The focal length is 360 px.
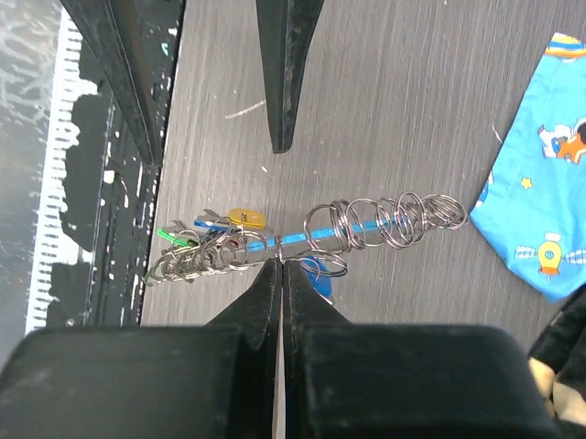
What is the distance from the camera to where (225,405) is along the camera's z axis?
0.04m

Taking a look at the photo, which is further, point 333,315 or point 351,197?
point 351,197

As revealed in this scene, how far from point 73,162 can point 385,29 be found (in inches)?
15.05

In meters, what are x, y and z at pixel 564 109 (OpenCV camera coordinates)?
(0.315, -0.130, 0.405)

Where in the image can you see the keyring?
[385, 222]

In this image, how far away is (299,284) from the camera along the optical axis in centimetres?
11.1

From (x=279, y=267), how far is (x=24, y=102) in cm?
42.1

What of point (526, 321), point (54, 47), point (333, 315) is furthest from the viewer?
point (526, 321)

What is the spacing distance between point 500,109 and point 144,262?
44.8 centimetres

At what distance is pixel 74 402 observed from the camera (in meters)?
0.03

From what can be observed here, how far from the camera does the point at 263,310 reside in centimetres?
9.0

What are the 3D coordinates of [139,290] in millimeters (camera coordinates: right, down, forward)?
(-172, 78, 416)

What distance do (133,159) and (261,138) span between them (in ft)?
0.48

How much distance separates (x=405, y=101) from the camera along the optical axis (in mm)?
408

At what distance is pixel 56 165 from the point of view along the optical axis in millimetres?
403

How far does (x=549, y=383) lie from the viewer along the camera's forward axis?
403 mm

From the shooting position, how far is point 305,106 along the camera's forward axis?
1.333 feet

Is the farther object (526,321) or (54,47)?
(526,321)
